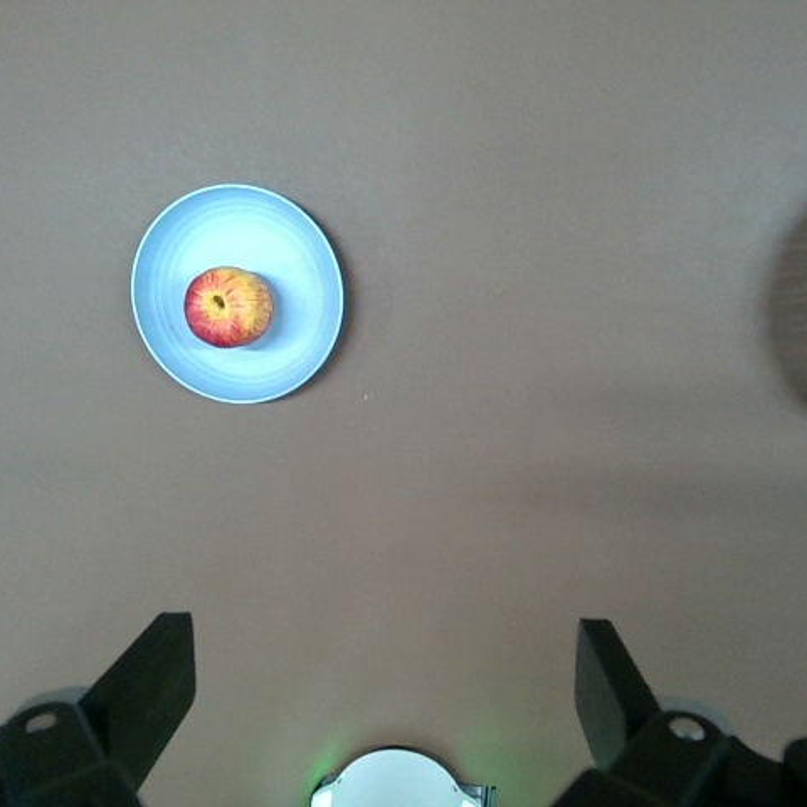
If both were moved onto an empty tray, which would take up less of its surface, the apple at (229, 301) or the blue plate at (247, 227)? Answer in JSON. Answer: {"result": "the apple"}
If a grasp were aimed at the exact centre of this view, on which side of the gripper would the apple be, left or right? Answer in JSON. Answer: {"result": "left"}
For a narrow frame that holds only half the photo, left or right, which half should go in so the apple is excluded? Answer in JSON. Answer: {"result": "right"}
For the sentence 'the apple is ___ than the blue plate at (247, 227)', which word would give a wrong statement, smaller or bigger? Answer in JSON. Answer: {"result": "bigger"}
If this photo were printed and then turned round through a half circle, which side would the blue plate at (247, 227) be on, left or right? Answer in JSON. Answer: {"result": "right"}
